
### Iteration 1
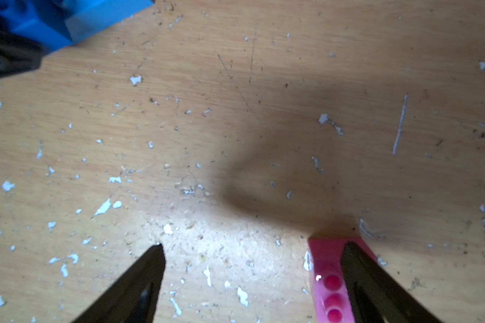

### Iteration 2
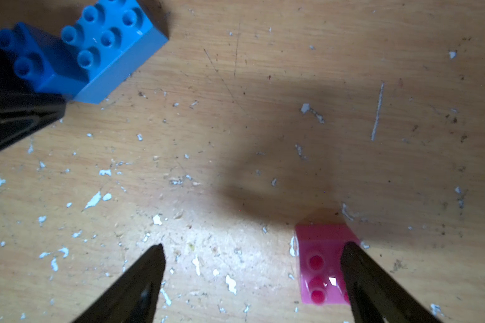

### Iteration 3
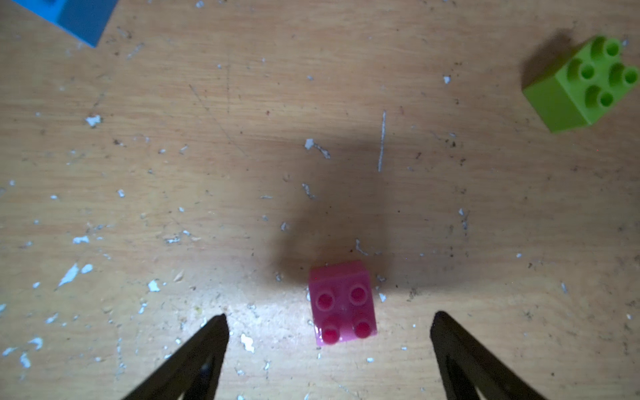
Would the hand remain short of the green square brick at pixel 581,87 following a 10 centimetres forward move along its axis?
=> No
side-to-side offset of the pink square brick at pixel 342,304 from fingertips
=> Right 0.9 centimetres
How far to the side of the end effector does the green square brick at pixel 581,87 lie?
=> Right 13.1 centimetres
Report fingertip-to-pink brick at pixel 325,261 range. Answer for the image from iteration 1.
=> 4.1 centimetres
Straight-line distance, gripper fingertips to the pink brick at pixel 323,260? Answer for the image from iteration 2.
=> 4.0 centimetres
